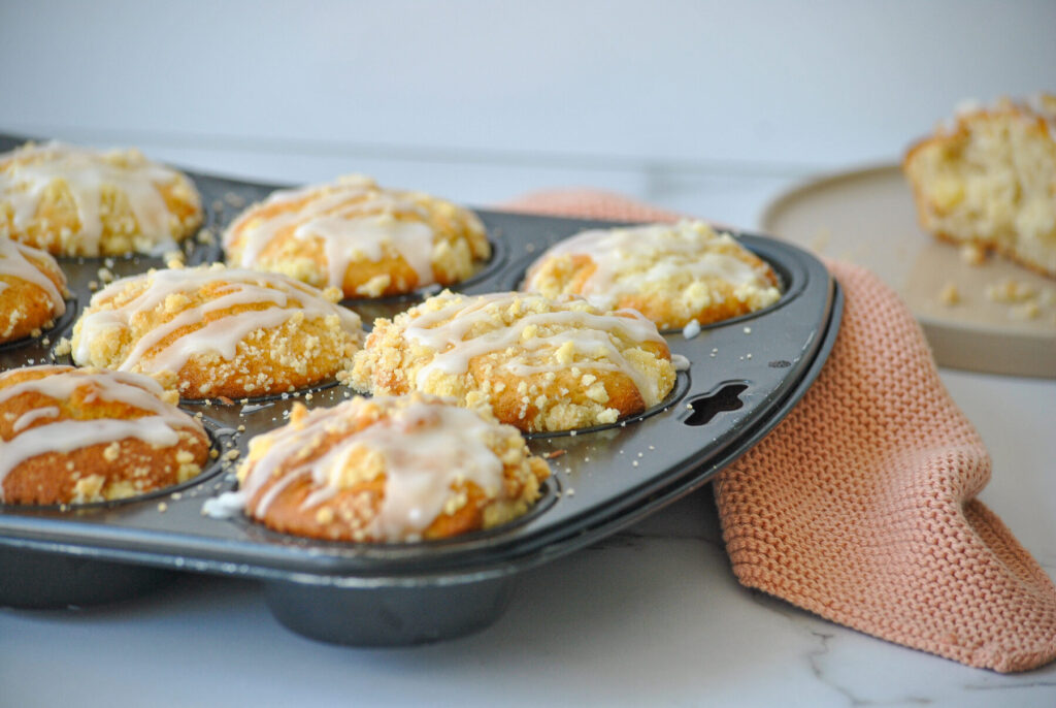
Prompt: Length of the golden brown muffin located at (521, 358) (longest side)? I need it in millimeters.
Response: 76 mm

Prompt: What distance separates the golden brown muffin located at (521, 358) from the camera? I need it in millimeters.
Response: 402 mm

